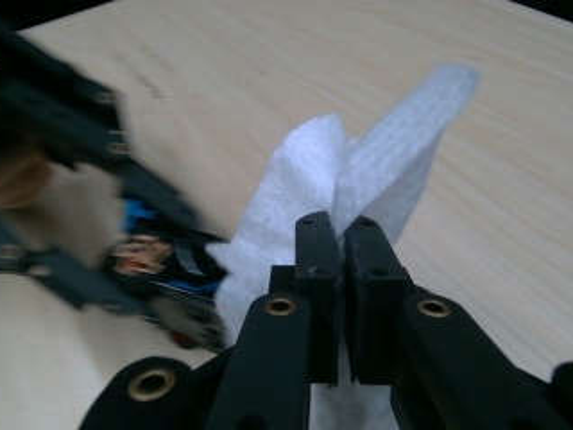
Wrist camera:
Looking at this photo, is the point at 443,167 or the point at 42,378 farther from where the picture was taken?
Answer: point at 443,167
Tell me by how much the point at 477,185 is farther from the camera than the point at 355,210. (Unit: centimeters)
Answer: 12.9
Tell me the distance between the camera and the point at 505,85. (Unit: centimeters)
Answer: 28.6
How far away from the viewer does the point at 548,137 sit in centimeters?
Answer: 24.9
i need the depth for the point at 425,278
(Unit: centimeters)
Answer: 19.3
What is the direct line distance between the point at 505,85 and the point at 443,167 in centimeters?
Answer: 10.7
